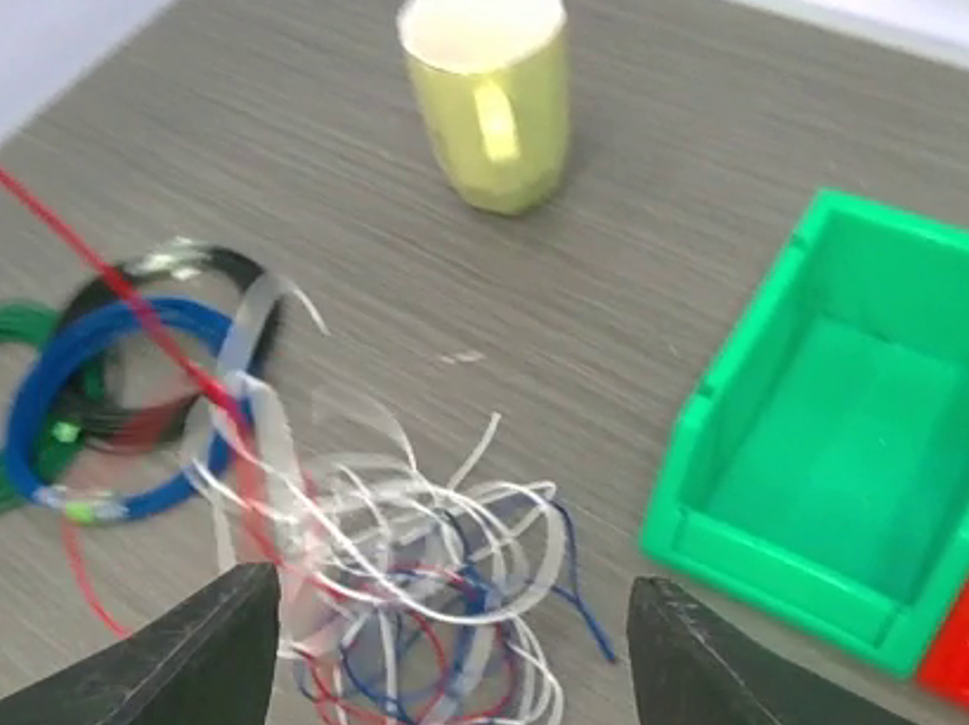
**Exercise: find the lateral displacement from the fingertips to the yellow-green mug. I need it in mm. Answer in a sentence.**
The left/right displacement of the yellow-green mug relative to the tool tip is 8 mm right.

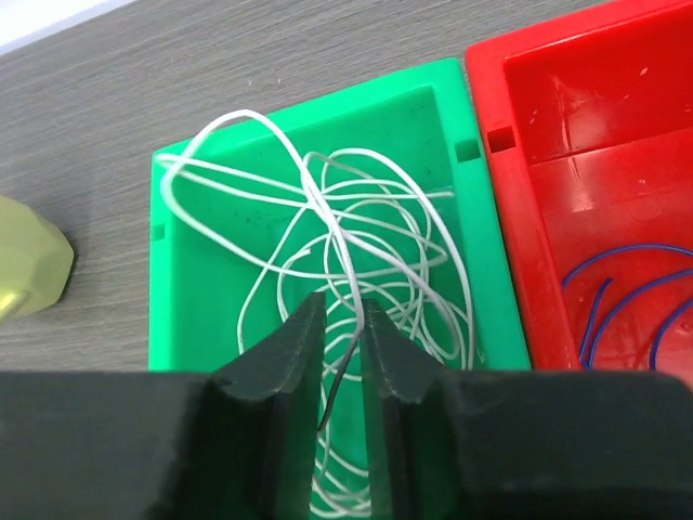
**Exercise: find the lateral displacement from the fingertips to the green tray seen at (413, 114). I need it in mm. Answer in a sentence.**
The left/right displacement of the green tray relative to the tool tip is 25 mm right.

